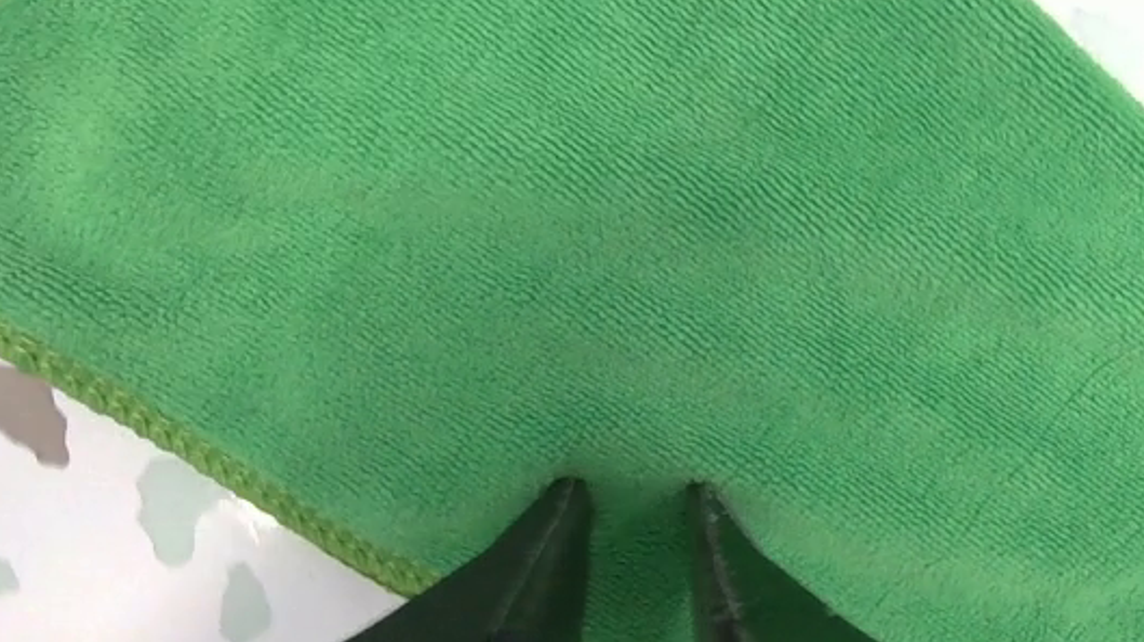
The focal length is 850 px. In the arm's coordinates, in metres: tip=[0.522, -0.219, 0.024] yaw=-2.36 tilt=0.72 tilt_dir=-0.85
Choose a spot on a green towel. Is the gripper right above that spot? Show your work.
Green towel: at (431, 174)
Where the gripper would land: (635, 488)
Gap right in the picture ≈ -0.034 m
Gap up in the picture ≈ 0.055 m
Picture right, in the arm's axes = (cos(yaw), sin(yaw)) = (cos(-2.36), sin(-2.36)) = (-0.710, -0.704)
Picture up, in the arm's axes = (-sin(yaw), cos(yaw)) = (0.704, -0.710)
Move = gap right × picture right + gap up × picture up = -0.034 × (-0.710, -0.704) + 0.055 × (0.704, -0.710) = (0.063, -0.015) m
Target = tip + move = (0.522, -0.219) + (0.063, -0.015) = (0.585, -0.234) m
Length of the move = √(0.063² + (-0.015)²) = 0.065 m
Lined up (within 0.02 m)? 0.065 ≥ 0.02, so no
